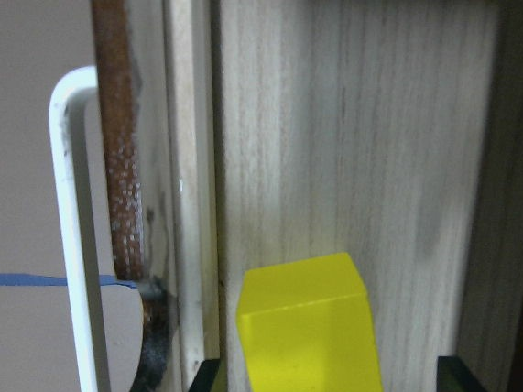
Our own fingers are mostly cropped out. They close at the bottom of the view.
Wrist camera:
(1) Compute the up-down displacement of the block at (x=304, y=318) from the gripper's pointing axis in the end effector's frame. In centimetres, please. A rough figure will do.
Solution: A correction of 2 cm up.
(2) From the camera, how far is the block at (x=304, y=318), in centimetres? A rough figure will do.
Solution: Somewhere near 15 cm.
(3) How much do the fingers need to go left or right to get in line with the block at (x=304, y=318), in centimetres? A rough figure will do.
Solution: Close to 1 cm to the left.
